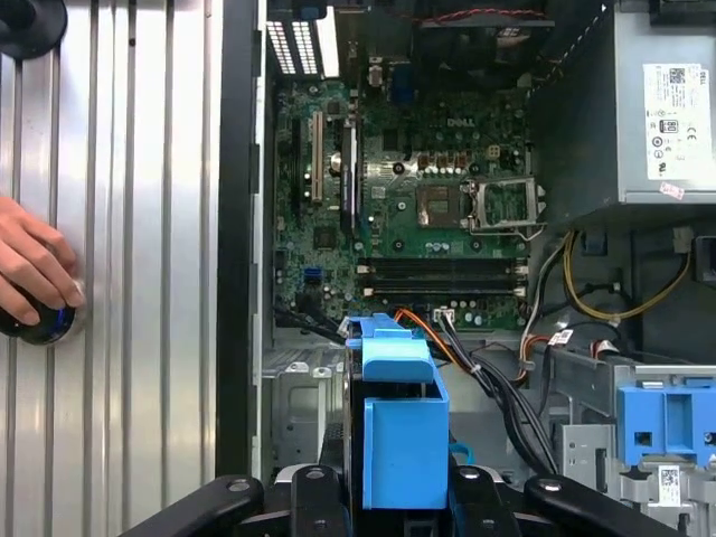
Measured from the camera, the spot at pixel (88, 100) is 46.2 cm away.
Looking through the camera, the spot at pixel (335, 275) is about 42.9 cm away.
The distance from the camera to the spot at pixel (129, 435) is 44.6 cm.
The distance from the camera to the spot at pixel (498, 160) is 43.2 cm.
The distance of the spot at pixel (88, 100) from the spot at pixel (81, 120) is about 2.3 cm.
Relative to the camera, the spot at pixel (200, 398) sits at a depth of 44.6 cm.
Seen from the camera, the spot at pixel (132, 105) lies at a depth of 46.1 cm.
